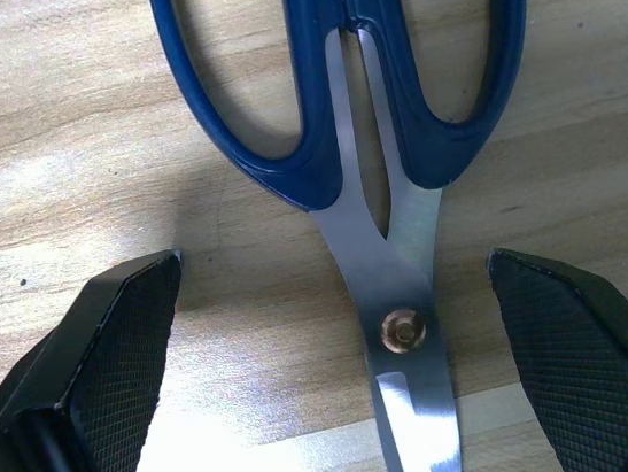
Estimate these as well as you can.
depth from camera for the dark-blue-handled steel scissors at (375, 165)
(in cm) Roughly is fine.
That's 11 centimetres.
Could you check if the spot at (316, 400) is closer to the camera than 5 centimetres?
No
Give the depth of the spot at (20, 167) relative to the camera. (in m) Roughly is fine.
Around 0.10 metres.
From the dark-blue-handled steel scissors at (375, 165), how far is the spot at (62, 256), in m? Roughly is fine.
Just about 0.08 metres.
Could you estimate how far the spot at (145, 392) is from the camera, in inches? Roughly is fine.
Close to 3 inches.
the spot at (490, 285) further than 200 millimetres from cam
No
